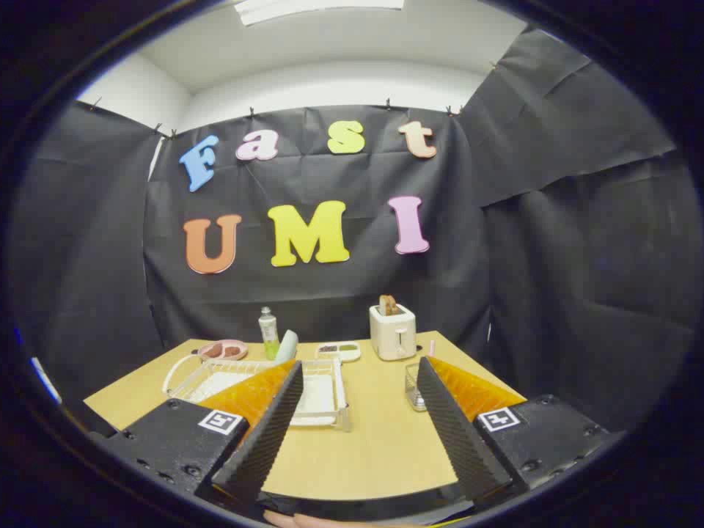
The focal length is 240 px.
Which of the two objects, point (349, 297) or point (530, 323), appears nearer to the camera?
point (530, 323)

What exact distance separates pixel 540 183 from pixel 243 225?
124.6 centimetres

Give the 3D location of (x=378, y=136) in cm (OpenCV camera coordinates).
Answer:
(12.7, -76.2, 104.9)

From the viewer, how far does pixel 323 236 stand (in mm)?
1028

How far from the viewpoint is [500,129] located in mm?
720

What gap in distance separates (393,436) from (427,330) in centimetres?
77.7

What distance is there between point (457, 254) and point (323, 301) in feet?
2.19

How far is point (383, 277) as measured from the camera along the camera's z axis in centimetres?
103.9

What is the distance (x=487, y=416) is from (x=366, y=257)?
984 mm

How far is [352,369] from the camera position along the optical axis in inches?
25.73

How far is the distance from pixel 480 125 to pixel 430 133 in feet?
0.96

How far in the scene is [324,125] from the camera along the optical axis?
1.02 meters

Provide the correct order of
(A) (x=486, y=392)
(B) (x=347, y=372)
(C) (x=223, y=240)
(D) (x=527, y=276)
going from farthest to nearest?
(C) (x=223, y=240), (D) (x=527, y=276), (B) (x=347, y=372), (A) (x=486, y=392)

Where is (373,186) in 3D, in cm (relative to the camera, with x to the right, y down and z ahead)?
(9.8, -41.4, 104.7)

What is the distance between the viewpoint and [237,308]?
97.9cm

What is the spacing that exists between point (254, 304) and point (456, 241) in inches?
39.08

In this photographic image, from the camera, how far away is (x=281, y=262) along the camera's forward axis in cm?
101.0

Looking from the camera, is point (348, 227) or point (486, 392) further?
point (348, 227)

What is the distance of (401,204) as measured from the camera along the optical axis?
3.423 ft

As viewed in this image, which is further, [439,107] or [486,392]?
[439,107]

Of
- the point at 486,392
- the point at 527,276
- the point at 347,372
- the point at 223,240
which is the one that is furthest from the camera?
the point at 223,240

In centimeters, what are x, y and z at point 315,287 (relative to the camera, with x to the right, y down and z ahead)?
(-15.8, 11.5, 101.8)

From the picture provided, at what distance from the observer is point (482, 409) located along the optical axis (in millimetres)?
71
